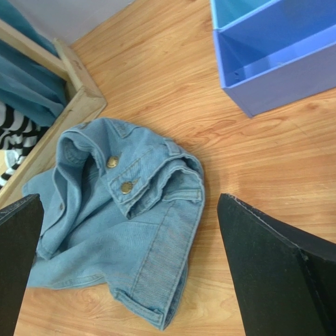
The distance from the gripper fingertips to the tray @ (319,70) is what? around 23.2 centimeters
